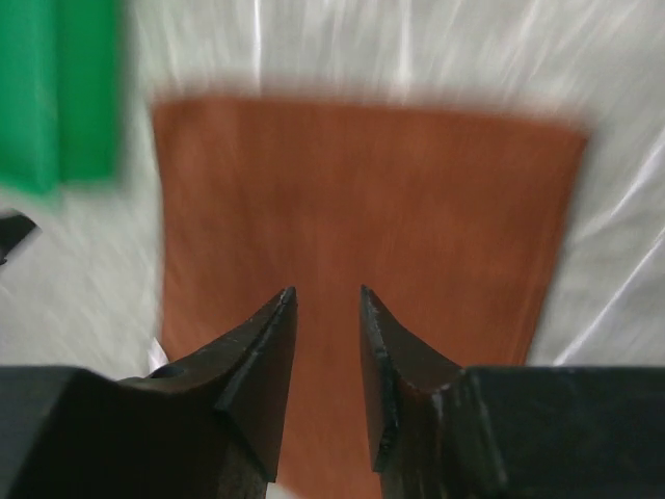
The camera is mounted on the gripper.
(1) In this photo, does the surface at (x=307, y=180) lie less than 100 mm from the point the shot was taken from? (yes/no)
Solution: No
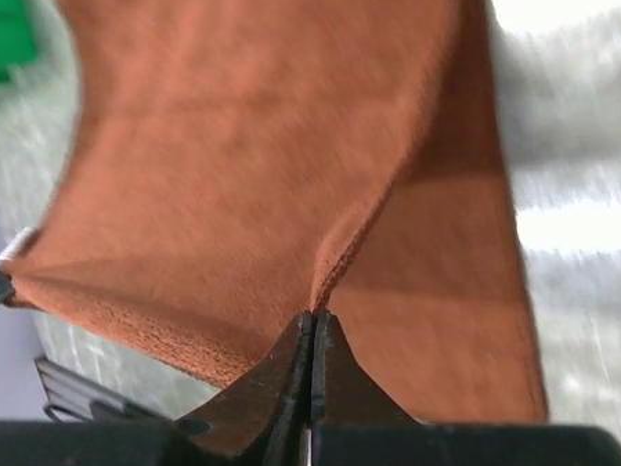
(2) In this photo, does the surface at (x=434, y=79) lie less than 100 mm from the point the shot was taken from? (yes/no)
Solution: No
